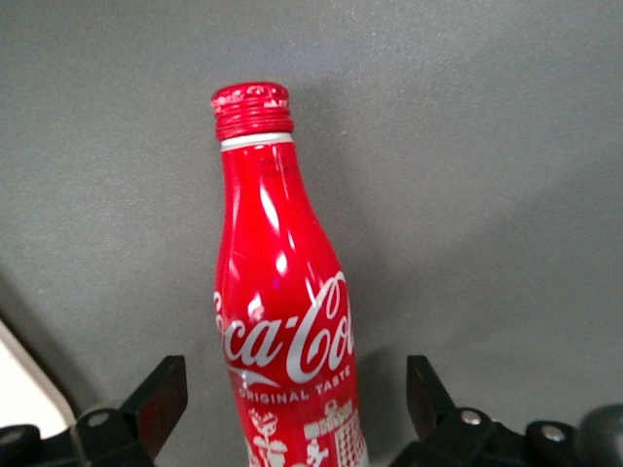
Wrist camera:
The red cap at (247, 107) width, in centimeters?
~1.6 centimeters.
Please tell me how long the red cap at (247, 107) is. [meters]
~0.026 meters.
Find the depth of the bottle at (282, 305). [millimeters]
~123 millimeters.
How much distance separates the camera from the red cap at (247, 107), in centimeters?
~12.4 centimeters.
